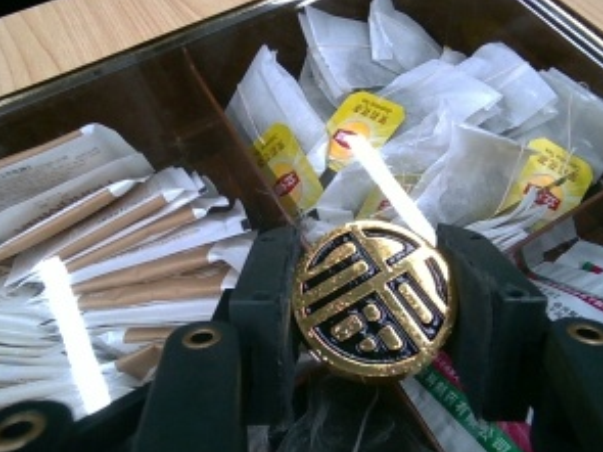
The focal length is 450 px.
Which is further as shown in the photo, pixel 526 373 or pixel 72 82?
pixel 72 82

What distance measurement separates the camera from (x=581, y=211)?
13.3 centimetres

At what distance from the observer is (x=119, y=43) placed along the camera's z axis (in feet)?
0.841

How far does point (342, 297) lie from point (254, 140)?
93mm

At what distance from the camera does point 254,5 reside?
16.7cm

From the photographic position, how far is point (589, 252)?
0.157m

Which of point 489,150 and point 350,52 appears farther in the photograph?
point 350,52

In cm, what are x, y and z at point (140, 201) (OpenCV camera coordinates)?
(-5.5, -0.8, 15.7)

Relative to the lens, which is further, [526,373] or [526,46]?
[526,46]

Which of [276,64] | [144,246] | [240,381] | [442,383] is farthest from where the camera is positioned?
[276,64]

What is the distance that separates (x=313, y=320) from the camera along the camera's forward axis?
0.280 ft

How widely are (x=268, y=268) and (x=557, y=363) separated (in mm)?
50

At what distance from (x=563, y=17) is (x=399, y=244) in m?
0.129

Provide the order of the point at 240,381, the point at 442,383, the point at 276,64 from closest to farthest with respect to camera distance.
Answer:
the point at 240,381, the point at 442,383, the point at 276,64

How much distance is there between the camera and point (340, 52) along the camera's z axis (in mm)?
173

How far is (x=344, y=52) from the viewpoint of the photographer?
0.173 metres

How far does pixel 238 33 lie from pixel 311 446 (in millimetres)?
142

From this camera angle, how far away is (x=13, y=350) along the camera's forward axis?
0.120 meters

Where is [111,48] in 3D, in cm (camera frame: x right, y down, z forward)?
(-10.6, -9.9, 25.5)

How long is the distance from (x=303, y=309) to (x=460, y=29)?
0.160 metres

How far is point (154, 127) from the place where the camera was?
17.5 centimetres

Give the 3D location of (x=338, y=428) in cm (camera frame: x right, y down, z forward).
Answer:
(0.9, 4.7, 10.3)
